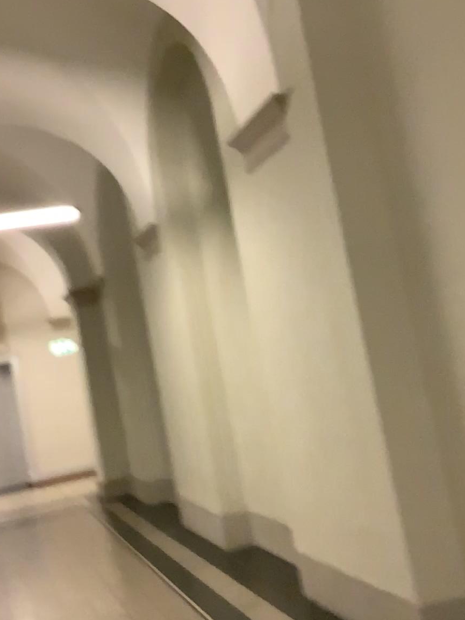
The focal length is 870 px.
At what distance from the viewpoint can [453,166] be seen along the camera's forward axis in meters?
3.89

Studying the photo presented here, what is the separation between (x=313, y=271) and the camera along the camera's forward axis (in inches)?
197

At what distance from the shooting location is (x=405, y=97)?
4215 millimetres

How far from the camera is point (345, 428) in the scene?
4906 millimetres

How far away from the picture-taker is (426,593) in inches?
168

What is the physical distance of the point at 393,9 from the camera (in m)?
4.18

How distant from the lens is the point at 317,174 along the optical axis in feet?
15.4

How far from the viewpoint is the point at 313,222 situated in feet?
16.0

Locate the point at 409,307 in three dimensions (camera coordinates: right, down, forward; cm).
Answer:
(89, -1, 438)

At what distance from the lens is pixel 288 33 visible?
15.5 ft
